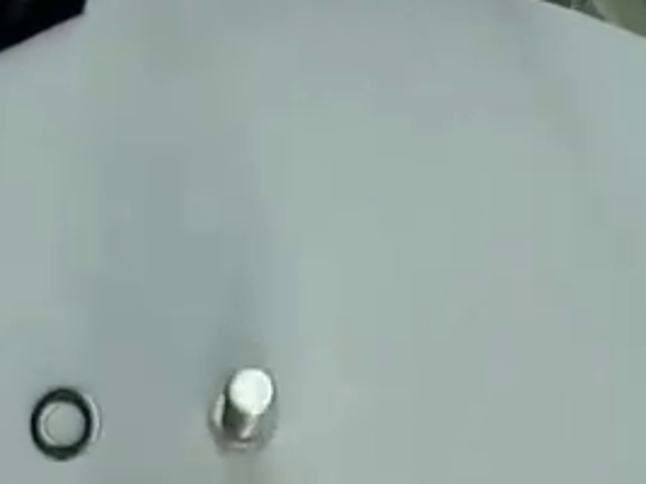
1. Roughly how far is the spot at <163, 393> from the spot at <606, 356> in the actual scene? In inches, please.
10.5 in
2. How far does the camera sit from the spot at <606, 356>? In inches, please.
11.4 in
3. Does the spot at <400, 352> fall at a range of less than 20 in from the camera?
yes
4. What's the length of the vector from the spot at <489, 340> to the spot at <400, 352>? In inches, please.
2.2 in
